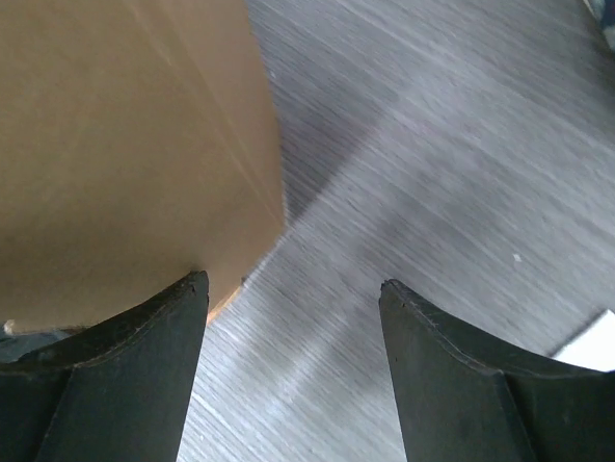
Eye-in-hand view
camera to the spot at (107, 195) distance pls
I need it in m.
0.088 m
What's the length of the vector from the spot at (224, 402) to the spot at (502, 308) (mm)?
141 mm
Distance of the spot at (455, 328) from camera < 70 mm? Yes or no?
no
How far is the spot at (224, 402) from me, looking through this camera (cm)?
20.0 cm
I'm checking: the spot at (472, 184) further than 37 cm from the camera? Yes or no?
no
